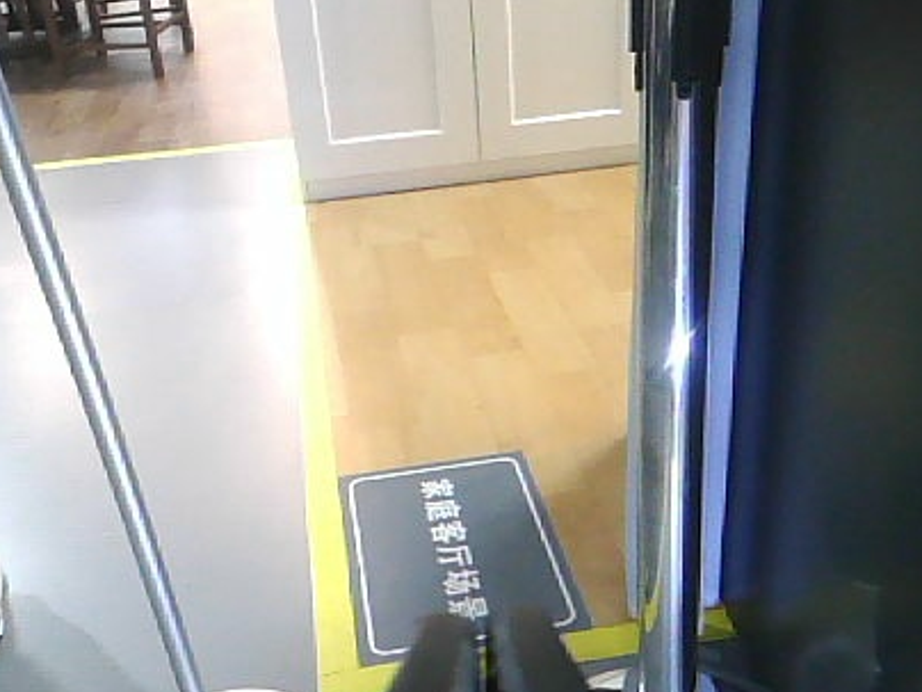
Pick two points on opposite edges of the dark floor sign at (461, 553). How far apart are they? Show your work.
Real span: about 30.4 cm
Edge pixels: (351, 572), (556, 537)
Span in the image = sqrt((556 - 351)^2 + (572 - 537)^2) = 208 px
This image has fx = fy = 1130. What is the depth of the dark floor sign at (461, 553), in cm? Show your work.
Depth = focal length * real span / span in the image = 1130 * 30.4 / 208 = 165.2 cm
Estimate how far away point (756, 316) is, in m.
1.197
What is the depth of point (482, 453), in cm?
188.8
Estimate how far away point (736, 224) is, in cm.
118.9
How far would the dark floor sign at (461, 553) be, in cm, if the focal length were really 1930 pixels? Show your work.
Depth = focal length * real span / span in the image = 1930 * 30.4 / 208 = 282.1 cm
